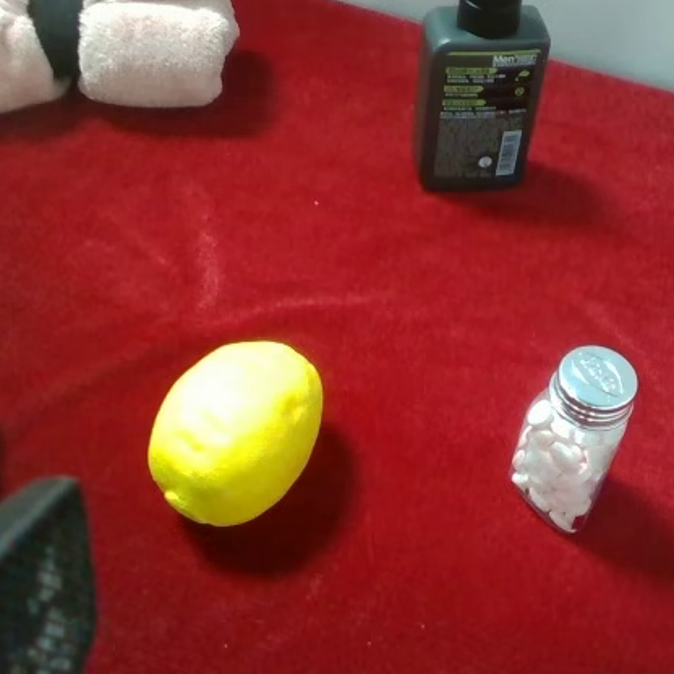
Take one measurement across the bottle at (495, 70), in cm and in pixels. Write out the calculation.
Physical size ~ 6.6 cm
Edge pixels: (421, 64), (544, 74)
Size in the image = sqrt((544 - 421)**2 + (74 - 64)**2) = 123 px
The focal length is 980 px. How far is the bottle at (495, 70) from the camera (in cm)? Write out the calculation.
Distance = focal length * physical size / size in the image = 980 * 6.6 / 123 = 52.6 cm
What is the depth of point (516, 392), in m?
0.473
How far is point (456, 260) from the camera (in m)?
0.533
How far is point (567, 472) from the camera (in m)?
0.396
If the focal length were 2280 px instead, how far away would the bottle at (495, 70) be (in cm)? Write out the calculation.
Distance = focal length * physical size / size in the image = 2280 * 6.6 / 123 = 122.3 cm
